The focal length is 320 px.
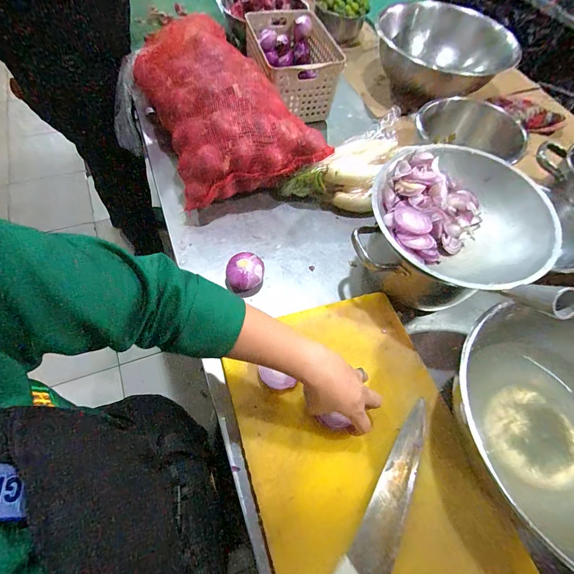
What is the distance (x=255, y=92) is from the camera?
24.27 inches

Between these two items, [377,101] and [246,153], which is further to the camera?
[377,101]

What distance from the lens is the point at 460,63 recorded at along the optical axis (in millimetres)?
1045

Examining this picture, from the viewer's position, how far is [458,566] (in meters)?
0.393

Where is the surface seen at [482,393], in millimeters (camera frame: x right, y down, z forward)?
(291, 162, 507)

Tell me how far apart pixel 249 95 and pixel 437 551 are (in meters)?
0.751

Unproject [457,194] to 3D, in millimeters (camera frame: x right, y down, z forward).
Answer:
(281, -152, 569)

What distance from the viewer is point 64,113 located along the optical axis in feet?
3.062

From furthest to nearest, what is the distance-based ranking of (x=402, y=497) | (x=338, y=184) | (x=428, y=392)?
(x=338, y=184)
(x=428, y=392)
(x=402, y=497)

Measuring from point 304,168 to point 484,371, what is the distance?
475 millimetres

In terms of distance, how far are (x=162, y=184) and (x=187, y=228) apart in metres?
0.147

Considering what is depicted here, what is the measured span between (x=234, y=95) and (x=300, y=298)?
0.385 m

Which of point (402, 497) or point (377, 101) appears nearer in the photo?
point (402, 497)

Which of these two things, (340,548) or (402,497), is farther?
(402,497)

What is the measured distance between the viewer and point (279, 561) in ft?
1.181

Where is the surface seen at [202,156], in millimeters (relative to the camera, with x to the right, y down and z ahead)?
(-154, -233, 574)

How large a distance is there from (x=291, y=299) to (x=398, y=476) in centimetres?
30.3

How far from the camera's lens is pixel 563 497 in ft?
1.459

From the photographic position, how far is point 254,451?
42.5 cm

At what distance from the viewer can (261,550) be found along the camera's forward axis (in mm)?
371

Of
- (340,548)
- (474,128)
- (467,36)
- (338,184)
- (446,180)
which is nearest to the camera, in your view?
(340,548)

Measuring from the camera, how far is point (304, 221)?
26.87 inches

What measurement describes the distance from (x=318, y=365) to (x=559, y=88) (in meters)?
2.742
